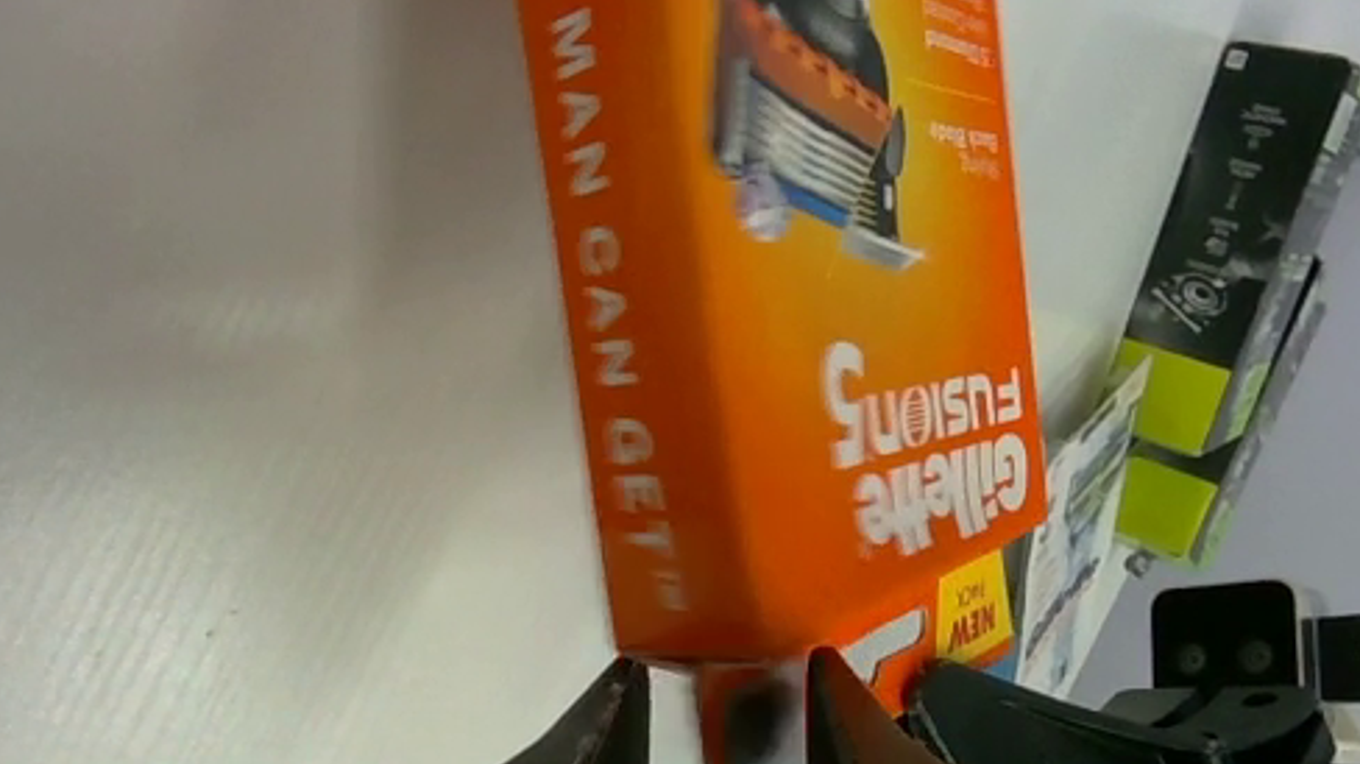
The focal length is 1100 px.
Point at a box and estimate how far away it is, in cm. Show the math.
Location: (1286, 112)
Opposite edges: (1161, 443), (1307, 54)
Size in pixels = sqrt((1307 - 1161)^2 + (443 - 54)^2) = 415 px
Actual size ≈ 17.9 cm
Depth = focal length * actual size / size in pixels = 1100 * 17.9 / 415 = 47.4 cm
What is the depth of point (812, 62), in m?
0.14
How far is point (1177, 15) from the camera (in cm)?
41.9
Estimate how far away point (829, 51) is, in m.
0.14
